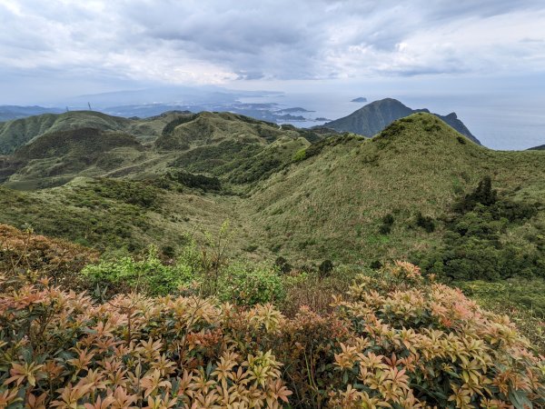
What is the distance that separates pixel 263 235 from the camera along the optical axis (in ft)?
131

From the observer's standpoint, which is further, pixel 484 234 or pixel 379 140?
pixel 379 140

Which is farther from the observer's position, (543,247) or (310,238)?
(310,238)

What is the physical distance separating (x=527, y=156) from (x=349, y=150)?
1027 inches

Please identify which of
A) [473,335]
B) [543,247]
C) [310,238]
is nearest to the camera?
[473,335]

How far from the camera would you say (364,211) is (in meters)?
35.9

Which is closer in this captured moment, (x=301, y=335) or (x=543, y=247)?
(x=301, y=335)

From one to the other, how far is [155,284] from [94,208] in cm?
2928

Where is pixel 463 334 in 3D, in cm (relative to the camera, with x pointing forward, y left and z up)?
(438, -306, -209)

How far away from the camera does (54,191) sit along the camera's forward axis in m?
36.4

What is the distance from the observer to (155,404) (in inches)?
114

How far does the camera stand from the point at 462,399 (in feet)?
11.6

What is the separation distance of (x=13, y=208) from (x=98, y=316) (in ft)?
101

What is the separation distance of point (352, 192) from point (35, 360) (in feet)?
129

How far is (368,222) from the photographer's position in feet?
112

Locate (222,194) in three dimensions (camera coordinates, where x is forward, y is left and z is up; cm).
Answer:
(7019, 1270, 245)

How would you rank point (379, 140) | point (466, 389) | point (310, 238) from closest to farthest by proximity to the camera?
1. point (466, 389)
2. point (310, 238)
3. point (379, 140)

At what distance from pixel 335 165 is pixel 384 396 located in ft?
151

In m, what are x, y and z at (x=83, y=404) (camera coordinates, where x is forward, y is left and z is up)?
(2.88, 1.99, -2.11)

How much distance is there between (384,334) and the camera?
175 inches

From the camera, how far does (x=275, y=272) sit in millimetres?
12367

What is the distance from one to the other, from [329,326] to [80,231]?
27.6 m

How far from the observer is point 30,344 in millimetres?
3275
